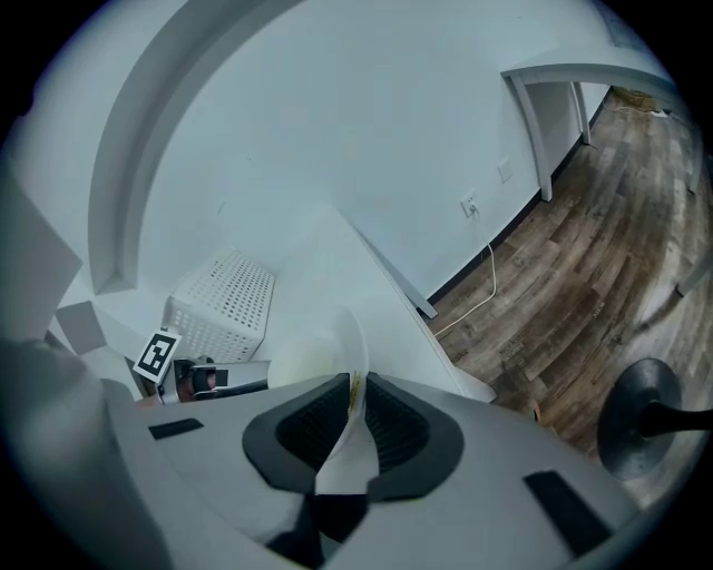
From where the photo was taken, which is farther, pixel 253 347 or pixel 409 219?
pixel 409 219

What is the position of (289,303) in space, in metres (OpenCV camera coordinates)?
(-0.144, 0.033, 0.336)

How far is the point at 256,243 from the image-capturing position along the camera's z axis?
0.51 m

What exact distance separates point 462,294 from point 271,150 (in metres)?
0.97

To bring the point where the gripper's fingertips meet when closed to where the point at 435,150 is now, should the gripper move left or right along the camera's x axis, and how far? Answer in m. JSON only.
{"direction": "right", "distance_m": 0.267}

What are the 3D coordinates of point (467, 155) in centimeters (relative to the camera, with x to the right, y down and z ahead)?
(40.7, -49.7, 46.8)

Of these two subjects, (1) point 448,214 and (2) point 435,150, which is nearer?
(2) point 435,150

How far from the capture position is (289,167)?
406 mm

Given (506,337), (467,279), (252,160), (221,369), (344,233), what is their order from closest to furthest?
(221,369)
(344,233)
(252,160)
(506,337)
(467,279)

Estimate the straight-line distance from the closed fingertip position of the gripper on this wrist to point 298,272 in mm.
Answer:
338

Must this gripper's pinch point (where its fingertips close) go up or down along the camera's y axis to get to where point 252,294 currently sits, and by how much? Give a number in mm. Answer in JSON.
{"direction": "up", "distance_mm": 35}

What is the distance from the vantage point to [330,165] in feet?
1.41

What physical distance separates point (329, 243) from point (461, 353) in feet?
2.38

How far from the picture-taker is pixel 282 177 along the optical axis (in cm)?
41.8

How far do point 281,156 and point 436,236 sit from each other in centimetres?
62.2

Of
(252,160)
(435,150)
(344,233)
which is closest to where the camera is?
(344,233)

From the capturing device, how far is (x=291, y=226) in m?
0.51

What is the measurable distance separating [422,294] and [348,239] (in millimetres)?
636

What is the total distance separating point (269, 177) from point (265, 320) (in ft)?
1.33

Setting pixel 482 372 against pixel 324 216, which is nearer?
pixel 324 216

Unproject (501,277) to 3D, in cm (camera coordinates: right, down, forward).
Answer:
(69.6, -4.9, 67.3)

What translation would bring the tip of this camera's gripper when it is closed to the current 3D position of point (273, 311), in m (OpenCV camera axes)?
(-0.201, 0.004, 0.281)

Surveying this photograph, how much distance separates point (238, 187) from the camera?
0.40m

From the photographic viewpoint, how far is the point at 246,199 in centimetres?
42.4

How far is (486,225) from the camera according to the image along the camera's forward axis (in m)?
0.66

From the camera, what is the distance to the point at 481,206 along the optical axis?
604 millimetres

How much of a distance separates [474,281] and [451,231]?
1.013 feet
